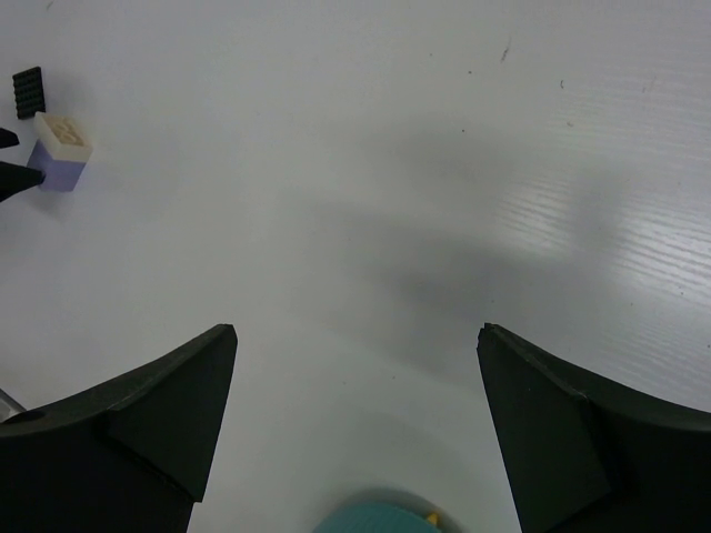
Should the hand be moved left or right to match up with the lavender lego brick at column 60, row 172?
left
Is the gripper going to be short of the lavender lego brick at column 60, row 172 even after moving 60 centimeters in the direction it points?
no
